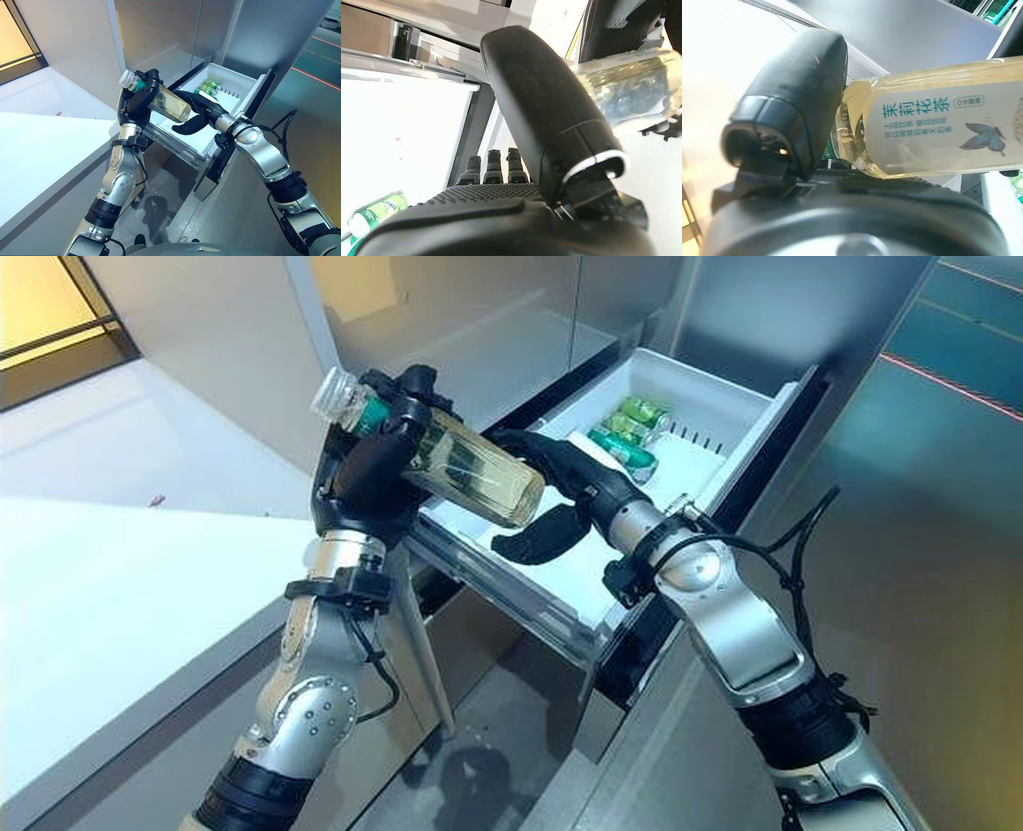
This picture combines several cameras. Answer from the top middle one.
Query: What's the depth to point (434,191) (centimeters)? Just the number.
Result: 49.5
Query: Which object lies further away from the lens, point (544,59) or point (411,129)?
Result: point (411,129)
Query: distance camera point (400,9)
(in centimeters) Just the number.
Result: 33.1
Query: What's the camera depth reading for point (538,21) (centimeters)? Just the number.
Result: 25.7
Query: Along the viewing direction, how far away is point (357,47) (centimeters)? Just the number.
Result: 45.0
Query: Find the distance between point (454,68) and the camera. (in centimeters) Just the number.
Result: 39.6
